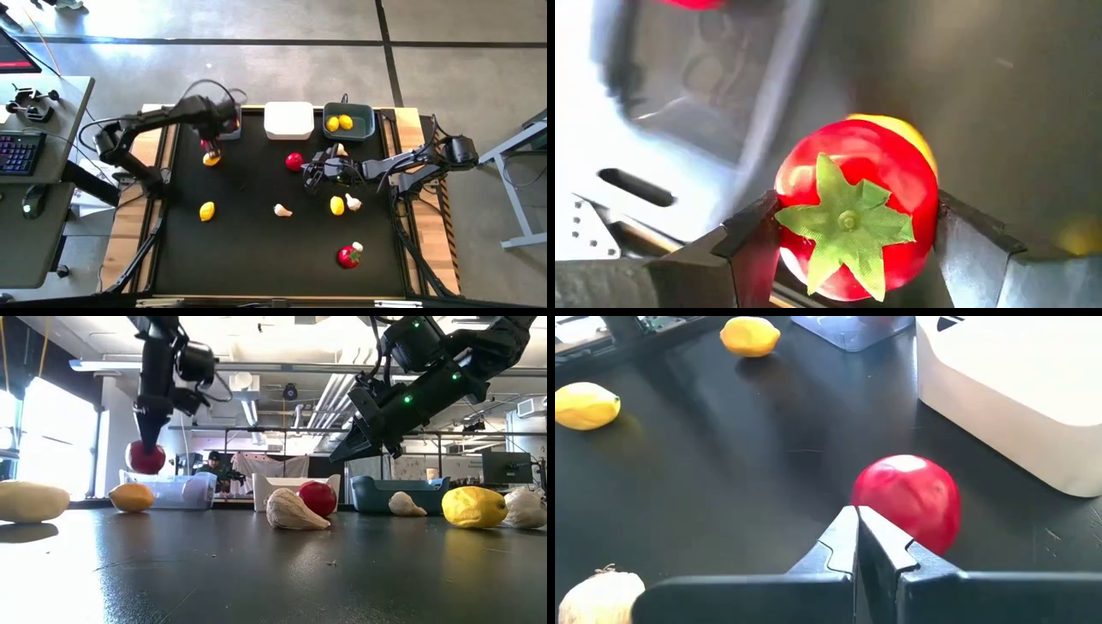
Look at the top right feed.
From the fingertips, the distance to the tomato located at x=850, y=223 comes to 2.5 centimetres.
